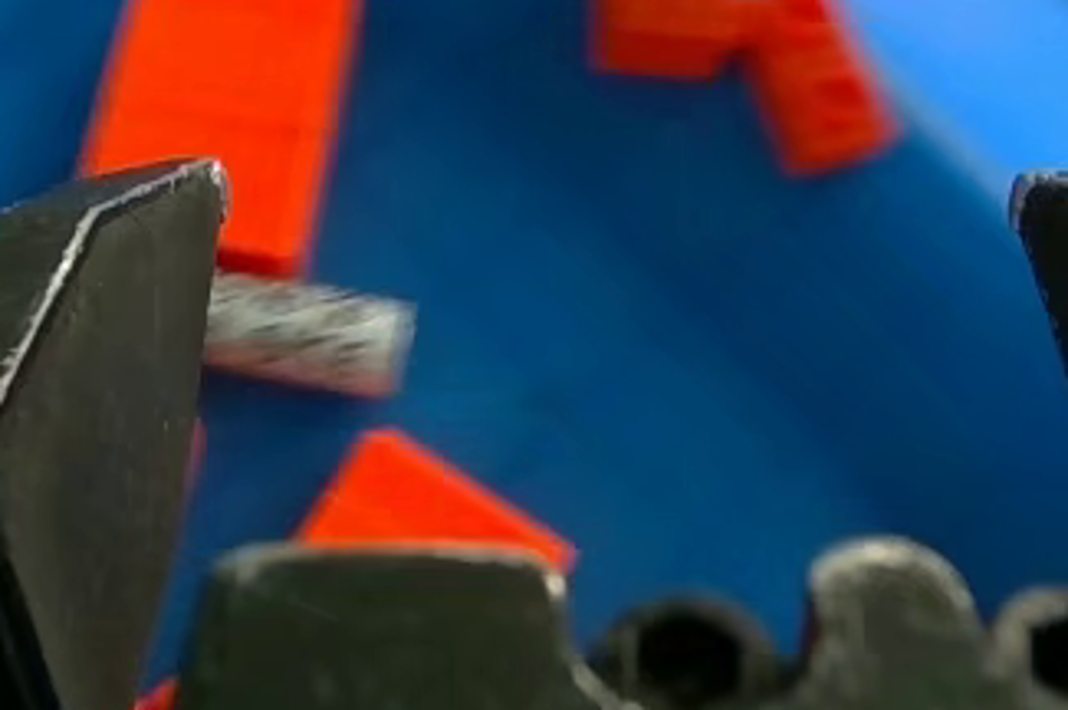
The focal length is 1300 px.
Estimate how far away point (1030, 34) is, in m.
0.189
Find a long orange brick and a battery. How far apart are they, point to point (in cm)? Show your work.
Long orange brick: pixel (225, 87), depth ≈ 18.7 cm
Battery: pixel (307, 336), depth ≈ 17.6 cm
Gap across the image ≈ 3.7 cm
Depth gap = 18.7 - 17.6 = 1.1 cm
Total distance = sqrt(gap across the image^2 + depth gap^2) = sqrt(3.7^2 + 1.1^2) = 3.9 cm
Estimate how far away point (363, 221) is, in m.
0.198
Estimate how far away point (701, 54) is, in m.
0.209
